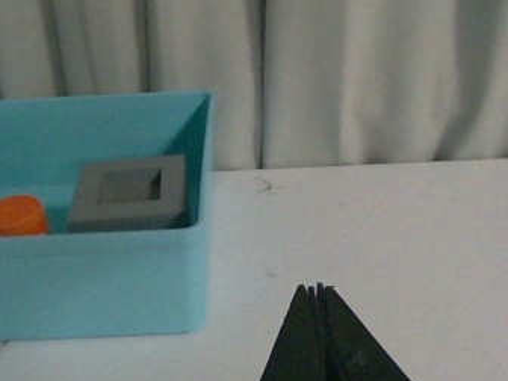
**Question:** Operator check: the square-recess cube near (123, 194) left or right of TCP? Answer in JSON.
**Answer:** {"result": "left"}

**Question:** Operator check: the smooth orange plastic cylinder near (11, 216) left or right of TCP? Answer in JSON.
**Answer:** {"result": "left"}

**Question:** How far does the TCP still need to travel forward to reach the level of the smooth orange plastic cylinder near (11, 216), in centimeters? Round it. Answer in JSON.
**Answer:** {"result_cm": 31}

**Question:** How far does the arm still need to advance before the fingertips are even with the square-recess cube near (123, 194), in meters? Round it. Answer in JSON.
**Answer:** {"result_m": 0.34}

